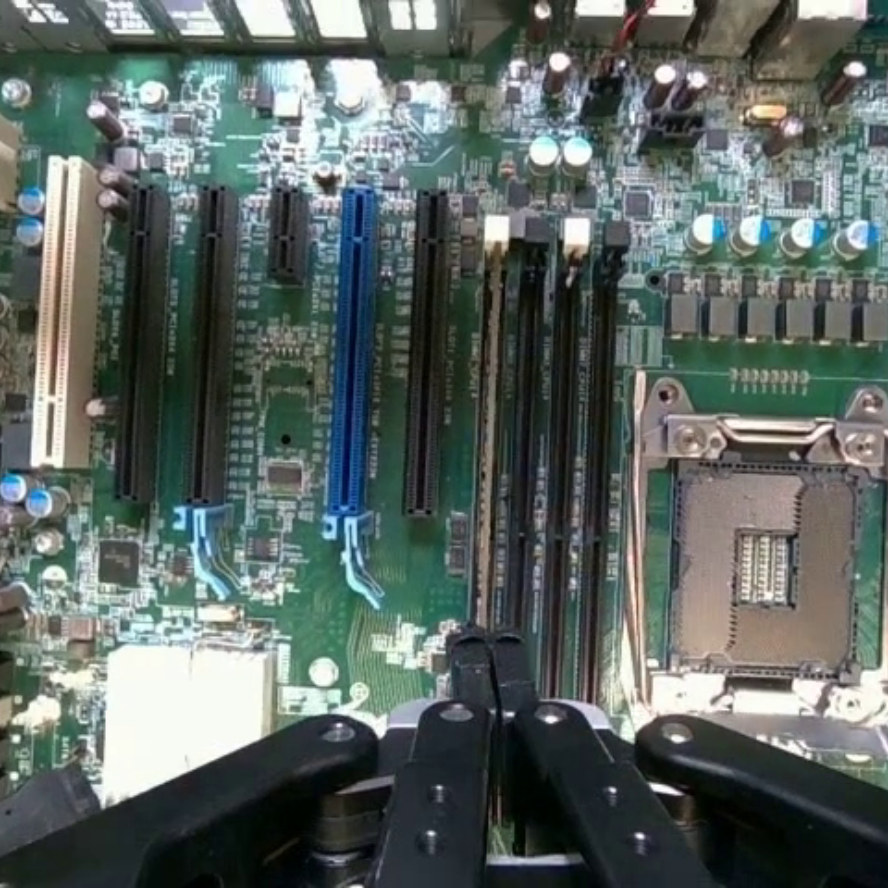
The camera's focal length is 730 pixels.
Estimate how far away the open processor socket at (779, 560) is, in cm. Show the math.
Real span ≈ 8.0 cm
Opposite edges: (775, 712), (783, 418)
Span in pixels = sqrt((783 - 775)^2 + (712 - 418)^2) = 294 px
Distance from the camera = focal length * real span / span in pixels = 730 * 8.0 / 294 = 19.9 cm
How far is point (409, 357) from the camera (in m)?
0.204
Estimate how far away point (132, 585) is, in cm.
20.9
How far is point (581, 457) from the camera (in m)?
0.201
